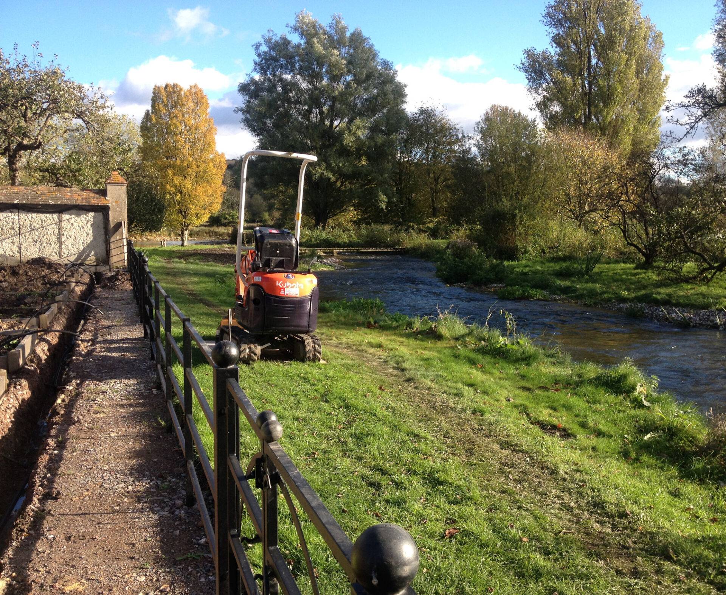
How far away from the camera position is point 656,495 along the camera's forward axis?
490 cm

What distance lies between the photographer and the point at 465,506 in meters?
4.40

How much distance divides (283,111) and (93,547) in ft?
119

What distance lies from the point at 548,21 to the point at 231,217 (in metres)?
33.7

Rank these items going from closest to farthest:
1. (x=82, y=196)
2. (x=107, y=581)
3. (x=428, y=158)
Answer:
(x=107, y=581)
(x=82, y=196)
(x=428, y=158)

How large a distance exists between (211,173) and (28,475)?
115 ft

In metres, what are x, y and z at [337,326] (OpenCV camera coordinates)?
(-0.53, 0.59, 12.12)

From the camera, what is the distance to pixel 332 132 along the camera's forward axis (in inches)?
1459

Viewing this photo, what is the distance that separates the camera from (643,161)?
1989 cm

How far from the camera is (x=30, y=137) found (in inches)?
899

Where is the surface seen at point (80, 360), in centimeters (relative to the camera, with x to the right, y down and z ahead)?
(-355, 79, 743)

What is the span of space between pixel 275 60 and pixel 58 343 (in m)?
31.9

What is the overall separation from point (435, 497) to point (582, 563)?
1.13m

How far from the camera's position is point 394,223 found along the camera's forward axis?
42.5 meters

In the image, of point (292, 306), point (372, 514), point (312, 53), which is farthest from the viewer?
point (312, 53)

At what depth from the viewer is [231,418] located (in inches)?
94.1

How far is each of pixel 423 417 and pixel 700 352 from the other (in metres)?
7.54

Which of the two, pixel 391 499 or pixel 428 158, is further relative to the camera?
pixel 428 158

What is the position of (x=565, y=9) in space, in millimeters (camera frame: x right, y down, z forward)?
(10796, -15382, 31578)

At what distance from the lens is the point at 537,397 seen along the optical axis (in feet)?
24.9

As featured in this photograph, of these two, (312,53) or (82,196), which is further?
(312,53)

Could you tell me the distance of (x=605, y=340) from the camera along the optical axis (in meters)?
12.5

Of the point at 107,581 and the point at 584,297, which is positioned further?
the point at 584,297
